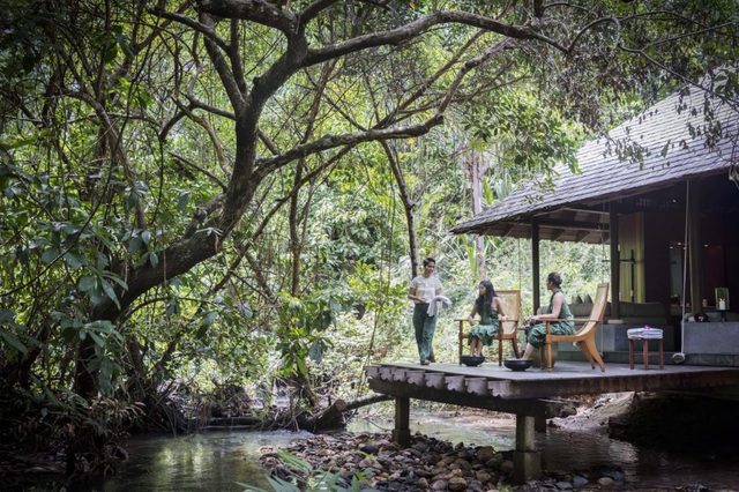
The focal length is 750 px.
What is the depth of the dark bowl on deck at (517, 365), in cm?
799.2
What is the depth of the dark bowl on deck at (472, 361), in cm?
891.4
